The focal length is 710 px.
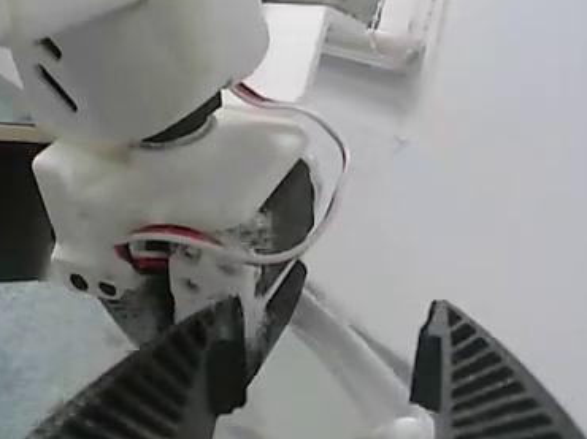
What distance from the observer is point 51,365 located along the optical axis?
504 mm

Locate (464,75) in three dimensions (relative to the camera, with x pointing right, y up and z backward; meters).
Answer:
(0.143, 0.121, -0.589)

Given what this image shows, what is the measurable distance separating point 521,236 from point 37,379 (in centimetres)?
35.6

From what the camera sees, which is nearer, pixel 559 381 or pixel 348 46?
pixel 559 381

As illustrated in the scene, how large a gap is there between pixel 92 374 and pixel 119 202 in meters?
0.342

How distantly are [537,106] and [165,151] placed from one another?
412 millimetres

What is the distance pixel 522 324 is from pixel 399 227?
0.144m

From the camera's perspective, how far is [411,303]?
2.019ft

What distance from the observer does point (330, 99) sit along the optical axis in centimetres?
71.3

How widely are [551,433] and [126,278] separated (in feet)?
0.457

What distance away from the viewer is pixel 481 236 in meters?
0.564

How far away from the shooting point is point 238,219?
0.188m

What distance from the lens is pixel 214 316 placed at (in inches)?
4.74

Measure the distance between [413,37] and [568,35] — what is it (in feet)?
0.474

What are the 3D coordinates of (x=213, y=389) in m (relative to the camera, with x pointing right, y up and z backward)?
(-0.013, -0.027, -0.118)

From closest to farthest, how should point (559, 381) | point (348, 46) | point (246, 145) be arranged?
point (246, 145)
point (559, 381)
point (348, 46)

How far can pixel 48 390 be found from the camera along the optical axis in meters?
0.476

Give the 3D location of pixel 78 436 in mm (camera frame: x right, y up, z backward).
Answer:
(-26, -27, -91)

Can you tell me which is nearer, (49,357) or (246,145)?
(246,145)

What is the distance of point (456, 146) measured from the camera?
589 mm

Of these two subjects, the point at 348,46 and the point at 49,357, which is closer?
the point at 49,357

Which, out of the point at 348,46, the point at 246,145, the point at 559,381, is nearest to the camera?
the point at 246,145

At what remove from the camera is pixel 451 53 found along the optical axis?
1.972 feet
